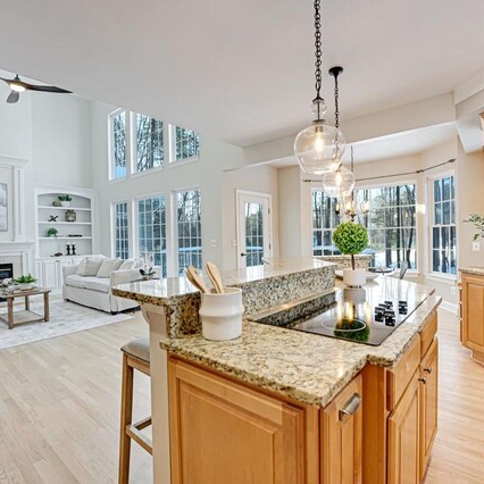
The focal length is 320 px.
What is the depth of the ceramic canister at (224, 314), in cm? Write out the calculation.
Endpoints: (226, 287), (226, 341)
Physical size ≈ 17.9 cm
Apparent size = 341 − 287 = 54 px
Depth = focal length × physical size ÷ apparent size = 320 × 17.9 ÷ 54 = 106.1 cm
